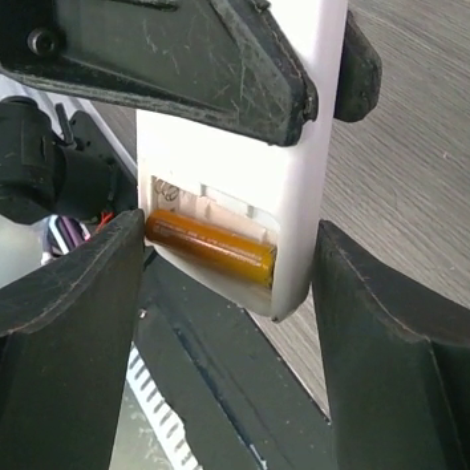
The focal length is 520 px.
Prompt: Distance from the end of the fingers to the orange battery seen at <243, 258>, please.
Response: 0.026 meters.

